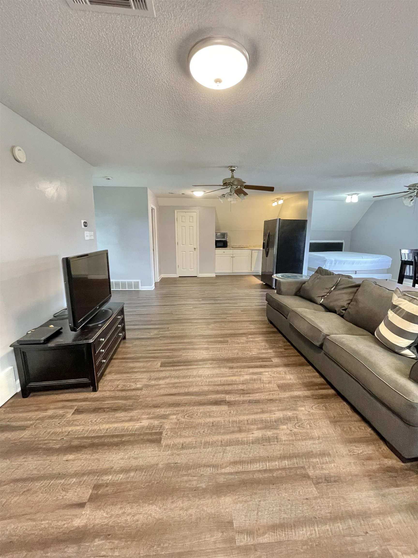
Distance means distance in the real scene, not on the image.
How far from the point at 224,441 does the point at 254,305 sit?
3.07m

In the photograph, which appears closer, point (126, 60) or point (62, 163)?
point (126, 60)

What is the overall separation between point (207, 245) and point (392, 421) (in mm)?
6098

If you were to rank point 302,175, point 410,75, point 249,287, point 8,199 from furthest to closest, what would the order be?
1. point 249,287
2. point 302,175
3. point 8,199
4. point 410,75

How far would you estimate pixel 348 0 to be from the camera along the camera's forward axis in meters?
0.98

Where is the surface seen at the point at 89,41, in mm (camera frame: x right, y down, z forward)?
(-635, -1262, 1208)

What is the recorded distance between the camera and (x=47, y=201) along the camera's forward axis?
2373 millimetres

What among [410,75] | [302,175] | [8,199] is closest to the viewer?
[410,75]

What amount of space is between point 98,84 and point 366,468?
3008mm

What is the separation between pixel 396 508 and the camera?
1173 millimetres

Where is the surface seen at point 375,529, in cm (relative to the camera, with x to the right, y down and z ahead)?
(80, 120, 109)

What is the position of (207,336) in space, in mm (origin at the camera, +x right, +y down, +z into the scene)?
(-21, 782, 3080)

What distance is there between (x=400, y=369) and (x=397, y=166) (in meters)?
3.29

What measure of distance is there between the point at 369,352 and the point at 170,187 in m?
4.62

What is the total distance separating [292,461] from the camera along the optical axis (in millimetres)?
1411

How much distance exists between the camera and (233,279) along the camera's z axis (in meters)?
6.91

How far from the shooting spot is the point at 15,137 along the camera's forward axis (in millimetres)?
1947

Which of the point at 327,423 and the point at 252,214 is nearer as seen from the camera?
the point at 327,423

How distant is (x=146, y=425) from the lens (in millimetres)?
1670

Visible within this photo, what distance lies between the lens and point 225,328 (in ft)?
11.0

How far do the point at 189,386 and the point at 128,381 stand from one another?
1.93 feet

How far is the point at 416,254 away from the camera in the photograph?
3.79 metres

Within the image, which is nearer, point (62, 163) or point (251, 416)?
point (251, 416)
